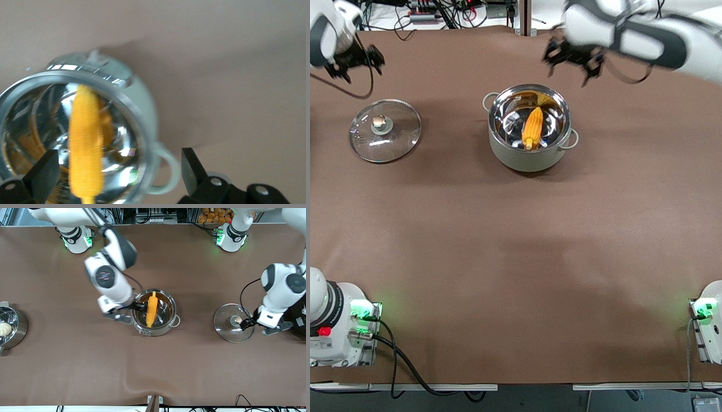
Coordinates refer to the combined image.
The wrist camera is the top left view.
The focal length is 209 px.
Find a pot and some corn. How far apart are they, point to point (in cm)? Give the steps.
Pot: pixel (134, 107), depth ≈ 25.3 cm
Corn: pixel (85, 144), depth ≈ 29.9 cm
Difference across the image ≈ 9.3 cm
Depth difference = 29.9 - 25.3 = 4.6 cm
Straight-line distance = √(difference across the image² + depth difference²) = √(9.3² + 4.6²) = 10.4 cm
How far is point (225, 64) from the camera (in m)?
0.364
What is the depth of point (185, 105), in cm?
38.8
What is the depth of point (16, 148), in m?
0.310
